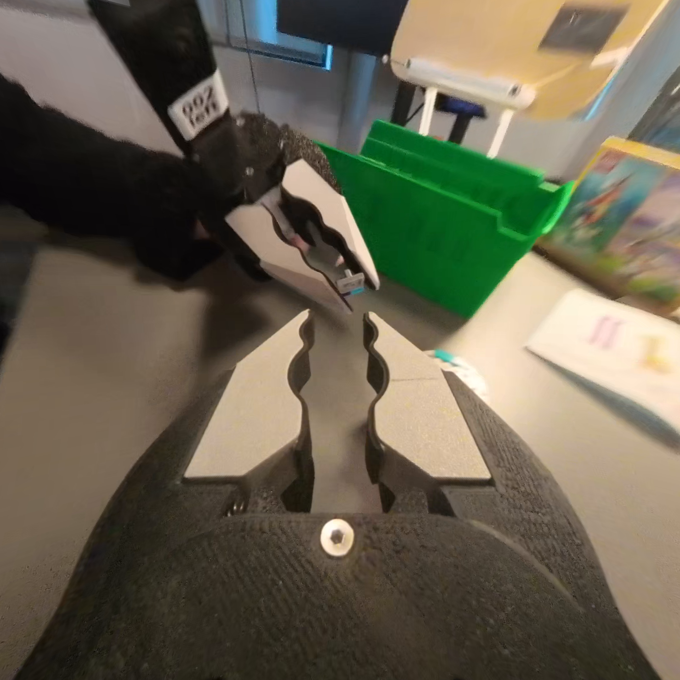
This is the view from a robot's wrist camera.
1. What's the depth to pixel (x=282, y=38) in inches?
81.9 inches
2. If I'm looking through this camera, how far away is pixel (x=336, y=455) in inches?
6.8 inches
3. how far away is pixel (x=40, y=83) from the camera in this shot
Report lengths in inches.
68.4 inches
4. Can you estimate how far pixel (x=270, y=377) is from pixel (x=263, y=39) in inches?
115.9 inches
